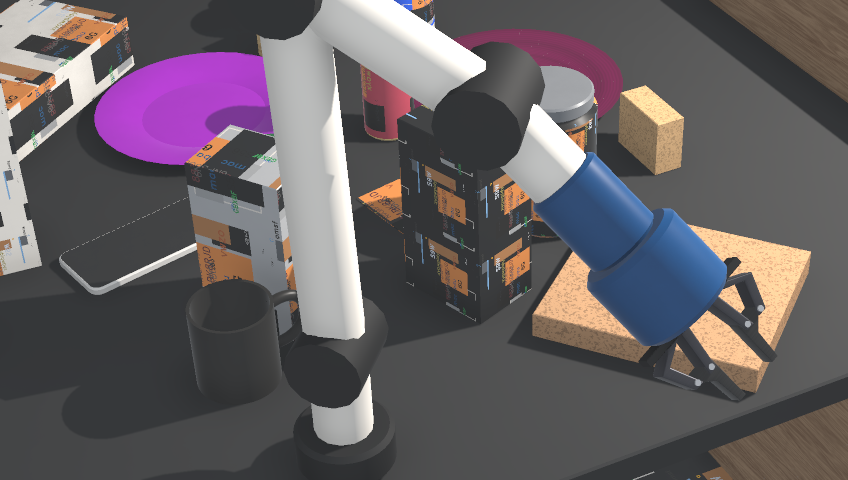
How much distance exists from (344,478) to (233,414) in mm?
137

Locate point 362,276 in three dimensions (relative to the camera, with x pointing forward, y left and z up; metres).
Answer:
(1.487, 0.057, -0.034)

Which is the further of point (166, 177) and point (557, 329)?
point (166, 177)

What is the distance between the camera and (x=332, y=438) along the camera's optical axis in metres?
1.252

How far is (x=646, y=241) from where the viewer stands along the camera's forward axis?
1.073 m

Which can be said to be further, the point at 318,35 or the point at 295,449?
the point at 295,449

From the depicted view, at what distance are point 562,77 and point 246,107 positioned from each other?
403 mm

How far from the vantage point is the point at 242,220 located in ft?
4.465

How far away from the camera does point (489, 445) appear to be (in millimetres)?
1298

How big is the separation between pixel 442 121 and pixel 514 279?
39.3 centimetres

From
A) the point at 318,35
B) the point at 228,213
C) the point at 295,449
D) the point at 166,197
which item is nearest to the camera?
the point at 318,35

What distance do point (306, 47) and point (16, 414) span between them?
484 mm

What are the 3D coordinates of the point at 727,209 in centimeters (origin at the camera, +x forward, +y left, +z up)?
(155.0, -29.2, 2.9)

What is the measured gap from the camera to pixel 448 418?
52.21 inches

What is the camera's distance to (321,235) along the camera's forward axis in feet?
3.732

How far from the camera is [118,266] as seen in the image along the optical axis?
1501 mm

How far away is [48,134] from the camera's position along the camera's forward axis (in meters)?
1.703
